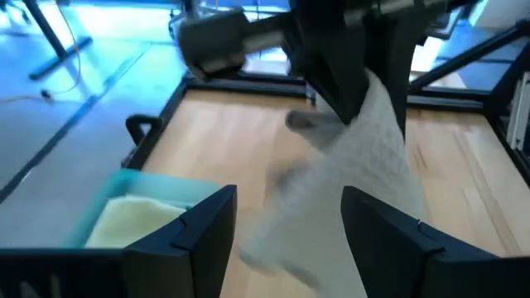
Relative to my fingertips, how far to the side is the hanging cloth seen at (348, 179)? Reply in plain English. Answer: Best guess: 3.2 cm right.
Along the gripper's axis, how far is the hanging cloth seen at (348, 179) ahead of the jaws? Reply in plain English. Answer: Something like 3.2 cm.
